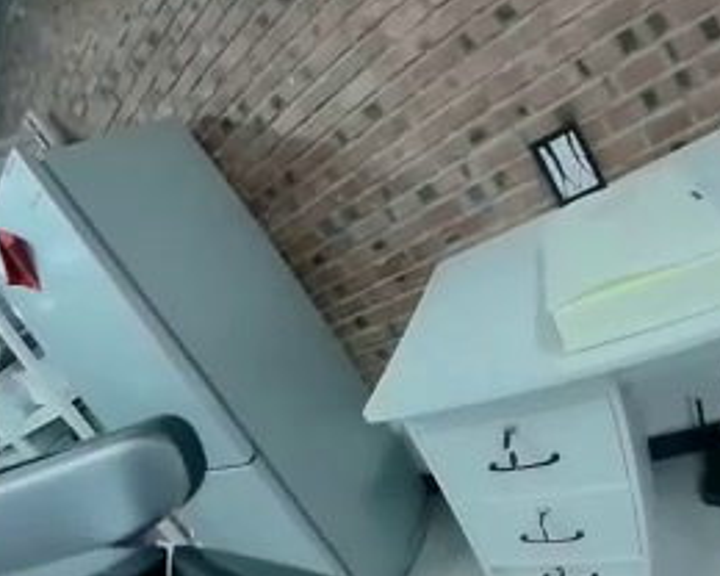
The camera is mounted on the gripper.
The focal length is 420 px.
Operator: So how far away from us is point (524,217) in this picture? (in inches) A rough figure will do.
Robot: around 42 in
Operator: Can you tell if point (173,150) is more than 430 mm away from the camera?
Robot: yes
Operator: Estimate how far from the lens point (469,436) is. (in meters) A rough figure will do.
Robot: around 0.69 m
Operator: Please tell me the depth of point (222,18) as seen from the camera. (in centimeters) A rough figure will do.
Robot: around 103 cm
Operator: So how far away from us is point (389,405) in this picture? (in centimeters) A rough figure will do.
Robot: around 68 cm
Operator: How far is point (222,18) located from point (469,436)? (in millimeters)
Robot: around 1145 mm
